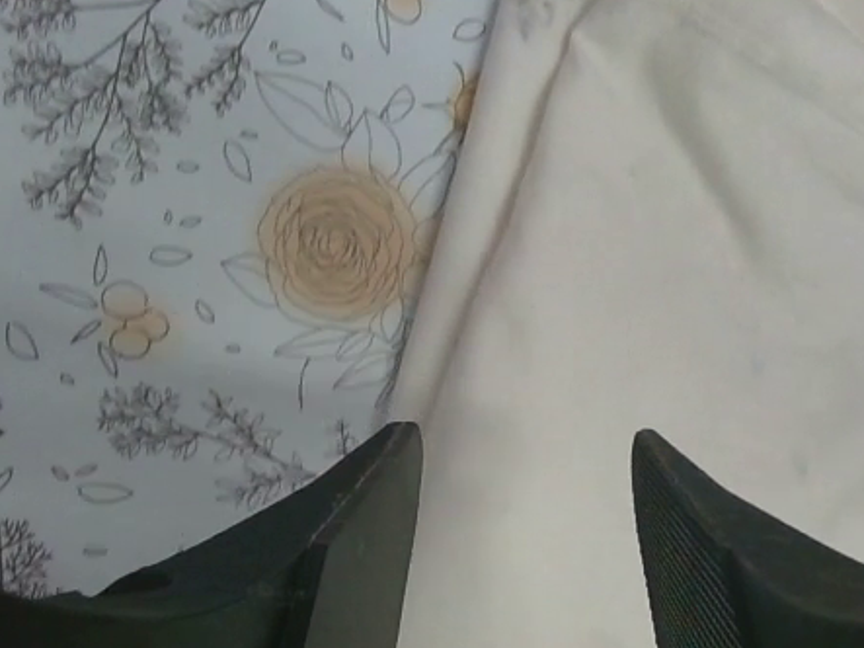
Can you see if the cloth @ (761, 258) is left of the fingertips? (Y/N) N.
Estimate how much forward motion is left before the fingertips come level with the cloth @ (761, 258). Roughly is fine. 9 centimetres.
